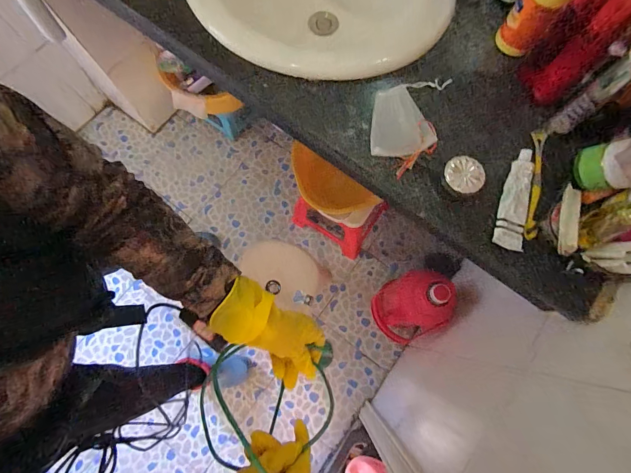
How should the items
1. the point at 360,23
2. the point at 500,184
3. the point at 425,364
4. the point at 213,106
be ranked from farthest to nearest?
1. the point at 213,106
2. the point at 425,364
3. the point at 360,23
4. the point at 500,184

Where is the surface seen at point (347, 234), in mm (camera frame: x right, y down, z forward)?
(115, -9, 1192)

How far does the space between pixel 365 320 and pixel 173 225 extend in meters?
0.890

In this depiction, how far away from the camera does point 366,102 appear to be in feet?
1.666

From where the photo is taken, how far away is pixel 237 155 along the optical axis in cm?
128.2

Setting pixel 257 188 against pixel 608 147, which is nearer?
pixel 608 147

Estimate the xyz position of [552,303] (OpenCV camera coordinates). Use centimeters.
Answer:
(33.6, 9.6, 46.7)

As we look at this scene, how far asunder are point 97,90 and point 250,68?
107.2 cm

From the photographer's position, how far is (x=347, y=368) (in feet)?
3.589

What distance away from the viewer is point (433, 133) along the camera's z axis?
0.493 metres

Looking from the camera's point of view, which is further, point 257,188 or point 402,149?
point 257,188

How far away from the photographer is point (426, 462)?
0.564 meters

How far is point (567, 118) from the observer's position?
46.0 centimetres

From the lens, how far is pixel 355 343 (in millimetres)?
1100

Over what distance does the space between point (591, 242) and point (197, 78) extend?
3.491ft

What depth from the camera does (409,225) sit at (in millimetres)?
1190

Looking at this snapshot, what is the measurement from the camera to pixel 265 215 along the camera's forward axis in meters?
1.225

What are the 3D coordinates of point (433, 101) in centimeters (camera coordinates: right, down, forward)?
(18.7, -21.4, 52.1)

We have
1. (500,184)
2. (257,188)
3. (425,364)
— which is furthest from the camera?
(257,188)

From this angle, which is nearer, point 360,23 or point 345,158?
point 345,158

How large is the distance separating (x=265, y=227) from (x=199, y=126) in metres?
0.497

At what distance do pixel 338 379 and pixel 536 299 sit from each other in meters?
0.757

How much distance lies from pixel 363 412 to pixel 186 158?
110.5 cm
